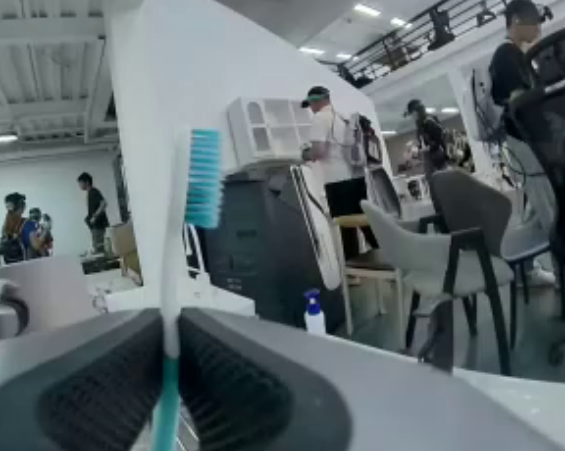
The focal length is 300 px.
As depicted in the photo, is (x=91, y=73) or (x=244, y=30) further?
(x=244, y=30)

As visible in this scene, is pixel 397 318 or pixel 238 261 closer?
pixel 238 261

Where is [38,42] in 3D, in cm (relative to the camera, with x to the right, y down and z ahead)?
(-181.7, -141.0, 146.3)

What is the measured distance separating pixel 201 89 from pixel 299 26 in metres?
5.035

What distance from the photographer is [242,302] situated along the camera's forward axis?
1.150 meters

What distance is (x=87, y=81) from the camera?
2.613 metres

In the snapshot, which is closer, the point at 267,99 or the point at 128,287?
the point at 128,287

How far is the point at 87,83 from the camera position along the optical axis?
2.662 m

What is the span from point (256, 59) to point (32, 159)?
3.716 m

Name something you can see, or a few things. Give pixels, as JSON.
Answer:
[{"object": "toothbrush", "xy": [163, 434]}]

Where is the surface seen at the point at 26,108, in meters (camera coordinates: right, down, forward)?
(-3.145, -1.401, 2.568)

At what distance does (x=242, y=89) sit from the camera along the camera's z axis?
10.182 ft

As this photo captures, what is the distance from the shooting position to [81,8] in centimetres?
153.4

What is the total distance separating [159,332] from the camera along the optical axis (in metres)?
0.102

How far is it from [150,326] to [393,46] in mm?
7378

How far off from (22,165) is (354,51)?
7.611 meters

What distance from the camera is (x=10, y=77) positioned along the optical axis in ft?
6.310

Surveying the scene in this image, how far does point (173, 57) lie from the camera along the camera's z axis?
256.3cm
